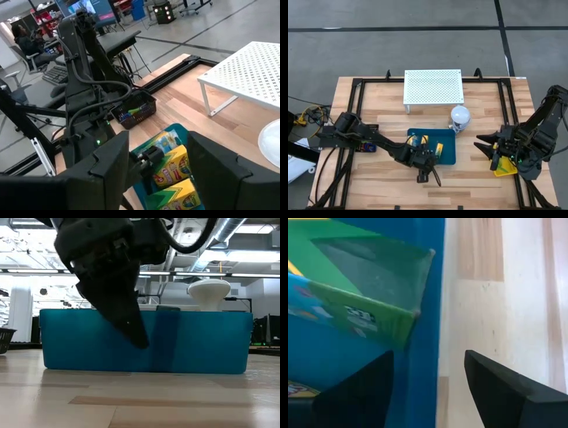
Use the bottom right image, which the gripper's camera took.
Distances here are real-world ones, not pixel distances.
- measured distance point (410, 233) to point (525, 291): 10.0 cm.
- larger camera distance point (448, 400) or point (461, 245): Point (461, 245).
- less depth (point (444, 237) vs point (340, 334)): Point (340, 334).
